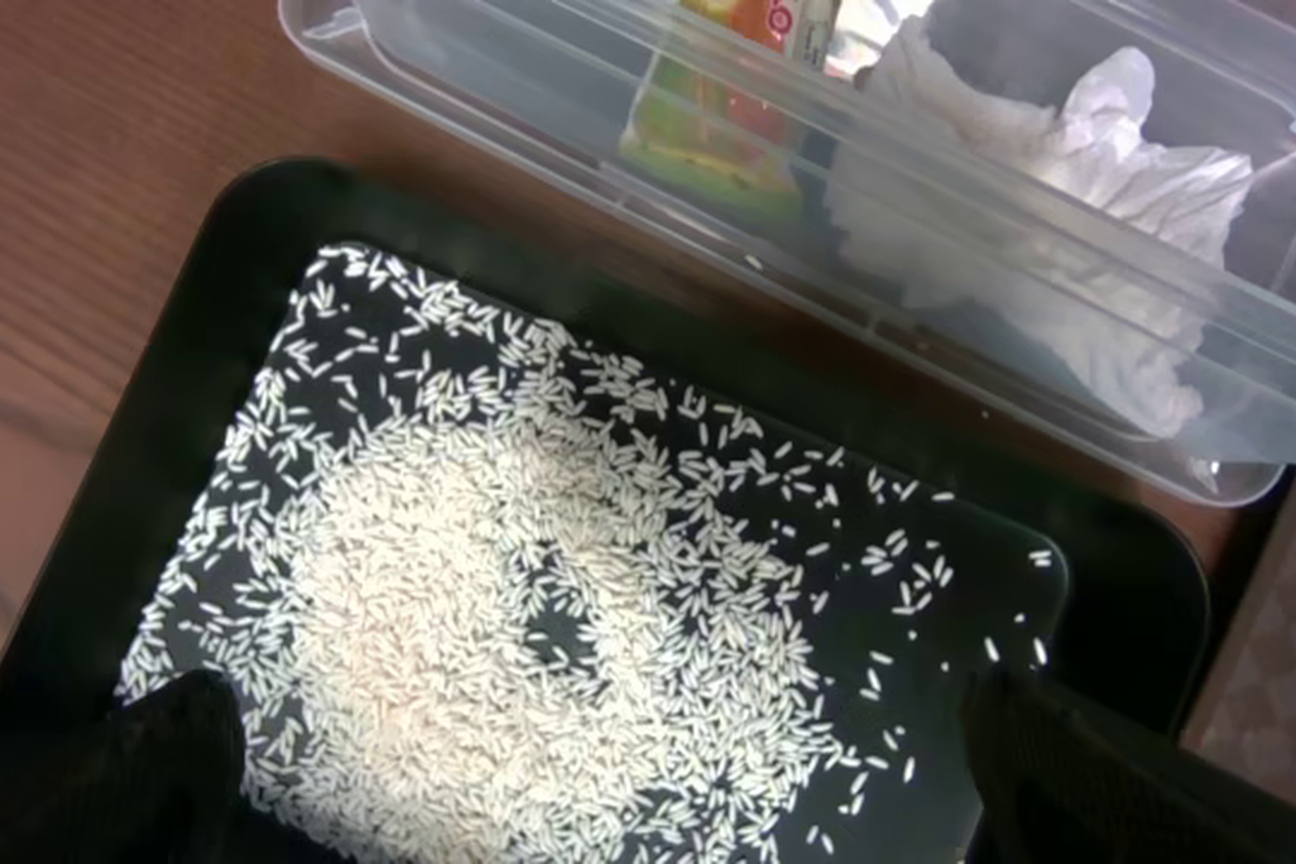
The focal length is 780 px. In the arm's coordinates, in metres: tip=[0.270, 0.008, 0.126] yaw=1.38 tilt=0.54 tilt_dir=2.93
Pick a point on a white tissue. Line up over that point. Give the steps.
White tissue: at (1170, 190)
Where the gripper would land: (585, 588)
Gap right in the picture ~ 0.150 m
Gap up in the picture ~ 0.106 m
Picture right, in the arm's axes = (cos(yaw), sin(yaw)) = (cos(1.38), sin(1.38)) = (0.190, 0.982)
Picture up, in the arm's axes = (-sin(yaw), cos(yaw)) = (-0.982, 0.190)
Move = gap right * picture right + gap up * picture up = 0.150 * (0.190, 0.982) + 0.106 * (-0.982, 0.190) = (-0.076, 0.167) m
Target = tip + move = (0.270, 0.008) + (-0.076, 0.167) = (0.194, 0.175) m
Distance to move = sqrt((-0.076)**2 + 0.167**2) = 0.183 m
Lined up before the move (within 0.02 m)? 0.183 >= 0.02, so no
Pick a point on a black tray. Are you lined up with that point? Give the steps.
Black tray: at (298, 205)
Where the gripper would land: (585, 588)
Gap right in the picture ~ -0.081 m
Gap up in the picture ~ 0.107 m
Picture right, in the arm's axes = (cos(yaw), sin(yaw)) = (cos(1.38), sin(1.38)) = (0.190, 0.982)
Picture up, in the arm's axes = (-sin(yaw), cos(yaw)) = (-0.982, 0.190)
Move = gap right * picture right + gap up * picture up = -0.081 * (0.190, 0.982) + 0.107 * (-0.982, 0.190) = (-0.120, -0.059) m
Target = tip + move = (0.270, 0.008) + (-0.120, -0.059) = (0.150, -0.051) m
Distance to move = sqrt((-0.120)**2 + (-0.059)**2) = 0.134 m
Lined up (within 0.02 m)? 0.134 >= 0.02, so no
